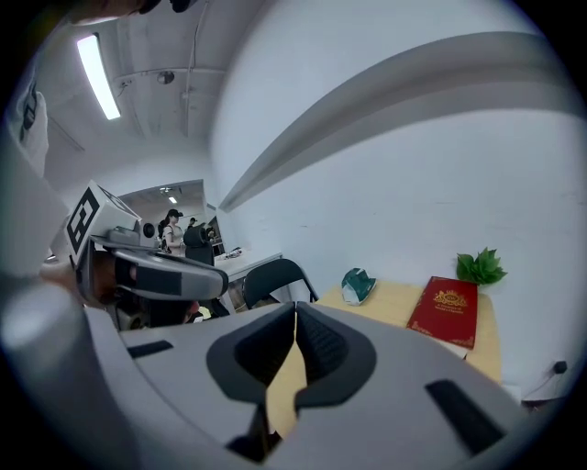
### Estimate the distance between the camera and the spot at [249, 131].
About 845 millimetres.

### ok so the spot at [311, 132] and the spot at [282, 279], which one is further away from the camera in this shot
The spot at [282, 279].

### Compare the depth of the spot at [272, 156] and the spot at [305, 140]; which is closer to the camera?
The spot at [305, 140].

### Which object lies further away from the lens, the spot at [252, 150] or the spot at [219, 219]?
The spot at [219, 219].

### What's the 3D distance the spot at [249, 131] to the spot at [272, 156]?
About 278 millimetres.

